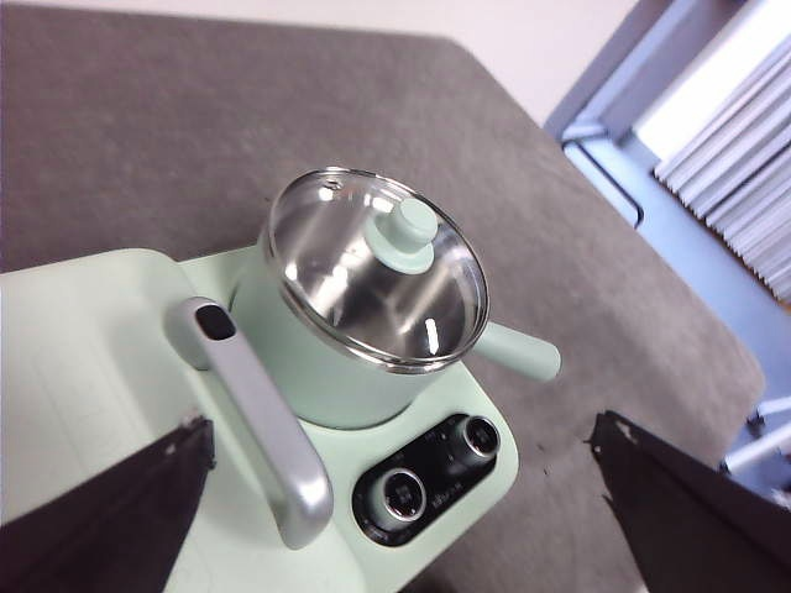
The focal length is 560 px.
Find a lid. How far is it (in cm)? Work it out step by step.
Location: (380, 272)
Edges: (281, 195), (473, 344)
Span in pixels = √((473 − 281)² + (344 − 195)²) = 243 px
Actual span ≈ 15.2 cm
Depth = focal length × actual span ÷ span in pixels = 560 × 15.2 ÷ 243 = 35.0 cm
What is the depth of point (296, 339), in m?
0.320
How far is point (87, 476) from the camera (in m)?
0.260
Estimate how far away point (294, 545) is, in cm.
28.2
